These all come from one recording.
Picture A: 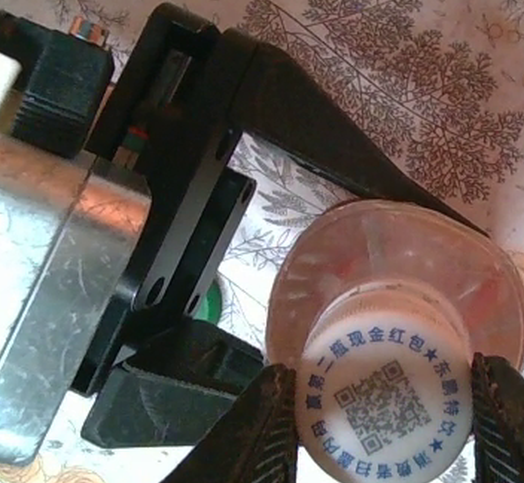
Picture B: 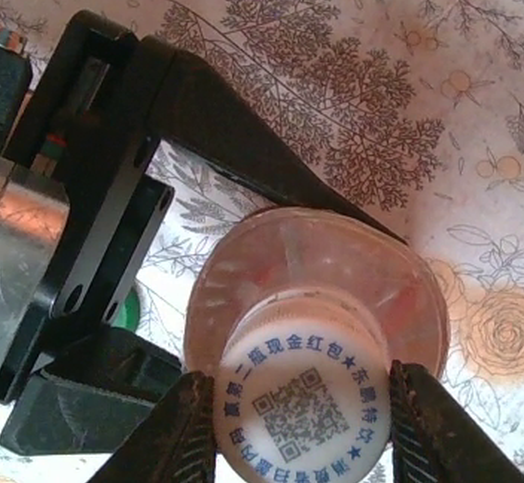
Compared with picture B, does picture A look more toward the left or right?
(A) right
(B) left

(B)

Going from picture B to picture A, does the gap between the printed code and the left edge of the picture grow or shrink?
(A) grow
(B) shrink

(A)

